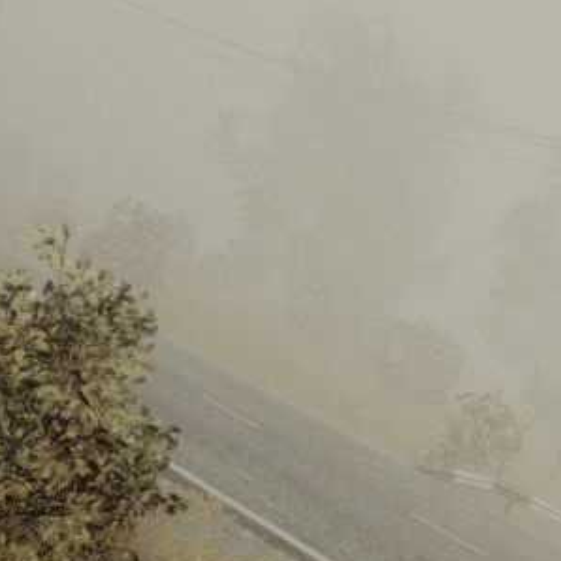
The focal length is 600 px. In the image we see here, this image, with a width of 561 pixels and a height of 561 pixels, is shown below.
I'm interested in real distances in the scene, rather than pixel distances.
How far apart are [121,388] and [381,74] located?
26.4m

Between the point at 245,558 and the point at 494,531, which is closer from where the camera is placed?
the point at 245,558

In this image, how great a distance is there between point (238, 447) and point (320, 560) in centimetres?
382

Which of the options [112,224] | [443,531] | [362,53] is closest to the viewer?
[443,531]

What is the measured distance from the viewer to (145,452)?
6.71 m

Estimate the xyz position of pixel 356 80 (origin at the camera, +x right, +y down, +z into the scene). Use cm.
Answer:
(372, -893, 3015)

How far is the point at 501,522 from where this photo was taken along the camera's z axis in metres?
13.7

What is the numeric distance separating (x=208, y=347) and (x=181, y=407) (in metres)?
7.79

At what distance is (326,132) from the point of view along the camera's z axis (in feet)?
107

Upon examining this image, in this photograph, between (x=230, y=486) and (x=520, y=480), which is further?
(x=520, y=480)

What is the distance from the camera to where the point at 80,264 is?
731cm

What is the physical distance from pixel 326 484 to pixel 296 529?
92.8 inches

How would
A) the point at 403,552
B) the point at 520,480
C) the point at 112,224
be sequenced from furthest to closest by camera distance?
the point at 112,224 → the point at 520,480 → the point at 403,552

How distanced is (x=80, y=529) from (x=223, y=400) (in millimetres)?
9386

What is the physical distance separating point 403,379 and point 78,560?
2134cm

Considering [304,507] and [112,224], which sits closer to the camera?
[304,507]

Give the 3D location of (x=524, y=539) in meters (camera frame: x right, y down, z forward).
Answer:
(5.83, 6.15, 12.97)

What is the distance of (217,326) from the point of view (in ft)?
81.3

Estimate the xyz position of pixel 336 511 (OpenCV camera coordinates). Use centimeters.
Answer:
(104, 438, 1080)

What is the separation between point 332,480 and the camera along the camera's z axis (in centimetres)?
1221

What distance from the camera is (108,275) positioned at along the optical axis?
24.7 ft
